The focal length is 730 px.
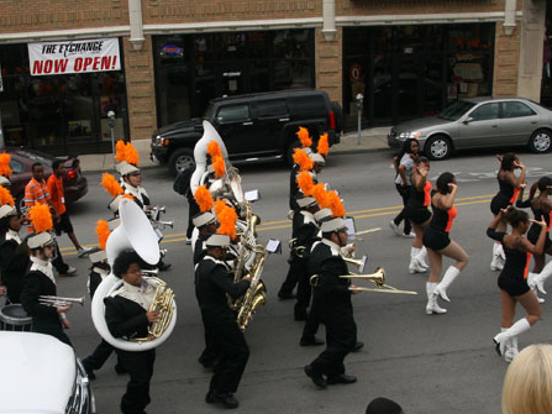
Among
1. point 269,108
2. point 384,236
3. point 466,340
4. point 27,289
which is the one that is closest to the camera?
point 27,289

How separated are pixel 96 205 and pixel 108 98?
23.8ft

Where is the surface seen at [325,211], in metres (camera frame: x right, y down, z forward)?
(0.50, 0.05, 7.55)

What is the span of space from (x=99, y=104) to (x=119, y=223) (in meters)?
15.7

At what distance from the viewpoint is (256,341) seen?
8.30 m

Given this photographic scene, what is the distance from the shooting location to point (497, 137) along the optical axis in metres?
19.1

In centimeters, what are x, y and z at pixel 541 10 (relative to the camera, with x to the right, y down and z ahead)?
(827, -613, 2369)

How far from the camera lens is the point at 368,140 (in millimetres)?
22677

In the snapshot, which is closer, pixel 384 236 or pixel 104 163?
pixel 384 236

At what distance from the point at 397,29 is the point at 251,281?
57.6ft

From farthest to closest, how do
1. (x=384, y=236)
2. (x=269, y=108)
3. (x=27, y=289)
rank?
(x=269, y=108) > (x=384, y=236) > (x=27, y=289)

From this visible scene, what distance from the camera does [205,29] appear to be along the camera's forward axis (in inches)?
847

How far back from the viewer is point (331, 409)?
671cm

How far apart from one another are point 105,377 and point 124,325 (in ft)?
6.04

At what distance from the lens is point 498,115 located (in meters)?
19.1

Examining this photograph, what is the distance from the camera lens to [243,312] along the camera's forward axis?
7.60 meters

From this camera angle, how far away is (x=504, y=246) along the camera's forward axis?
23.9 feet

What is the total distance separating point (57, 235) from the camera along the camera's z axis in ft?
37.9

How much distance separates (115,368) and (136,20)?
50.2 feet

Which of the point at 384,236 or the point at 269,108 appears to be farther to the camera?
the point at 269,108

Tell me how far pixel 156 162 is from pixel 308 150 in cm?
1052

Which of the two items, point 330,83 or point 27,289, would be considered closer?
point 27,289

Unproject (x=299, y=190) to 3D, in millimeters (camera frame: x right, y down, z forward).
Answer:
(322, -222, 10271)
